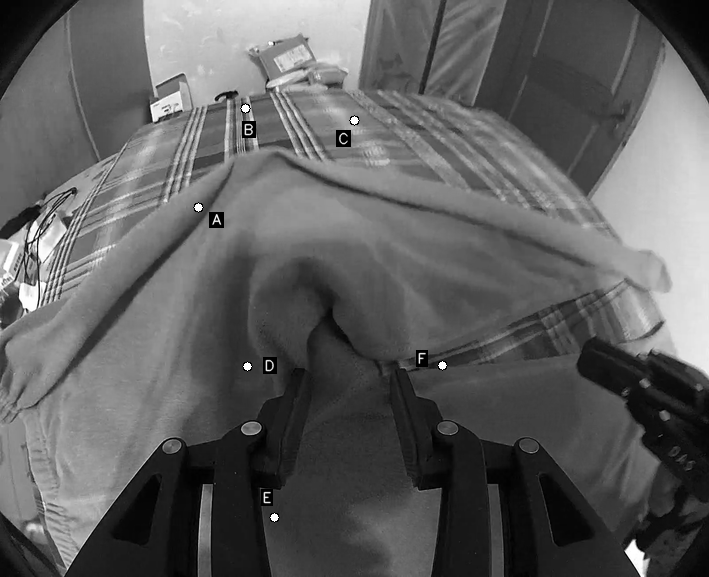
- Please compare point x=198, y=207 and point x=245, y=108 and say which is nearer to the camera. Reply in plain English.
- Of point x=198, y=207 and point x=245, y=108, the shallower in depth is point x=198, y=207.
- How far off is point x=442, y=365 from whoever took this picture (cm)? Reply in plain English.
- The depth of point x=442, y=365 is 14.8 centimeters.
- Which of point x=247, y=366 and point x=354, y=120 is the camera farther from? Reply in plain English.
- Of point x=247, y=366 and point x=354, y=120, the more distant from the viewpoint is point x=354, y=120.
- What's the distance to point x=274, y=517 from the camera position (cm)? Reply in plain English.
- Along the camera's viewing axis, point x=274, y=517 is 8.9 centimeters out.
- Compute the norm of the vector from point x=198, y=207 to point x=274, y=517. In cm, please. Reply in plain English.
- Measured in 3D, the distance from point x=198, y=207 to point x=274, y=517 is 19.0 centimeters.
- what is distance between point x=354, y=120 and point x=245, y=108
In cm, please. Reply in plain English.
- Going straight from point x=354, y=120 to point x=245, y=108 covers 17.7 centimeters.
